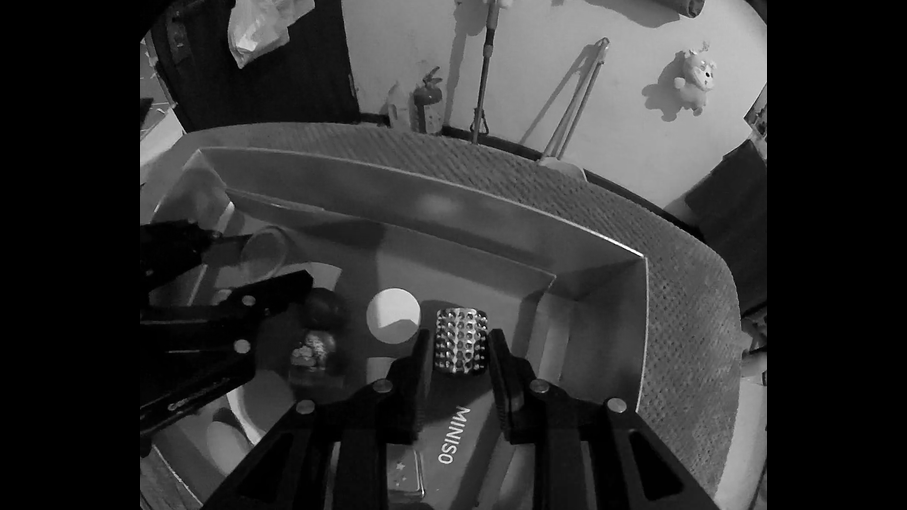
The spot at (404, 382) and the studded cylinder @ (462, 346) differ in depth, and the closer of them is the spot at (404, 382).
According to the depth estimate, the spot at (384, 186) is 4.5 in from the camera.
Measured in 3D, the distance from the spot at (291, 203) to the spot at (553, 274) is 6.4 in.
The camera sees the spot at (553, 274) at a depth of 4.9 in.
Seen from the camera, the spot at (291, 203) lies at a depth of 5.7 in.
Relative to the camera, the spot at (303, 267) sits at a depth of 6.0 in.
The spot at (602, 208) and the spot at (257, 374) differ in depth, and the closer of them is the spot at (257, 374).
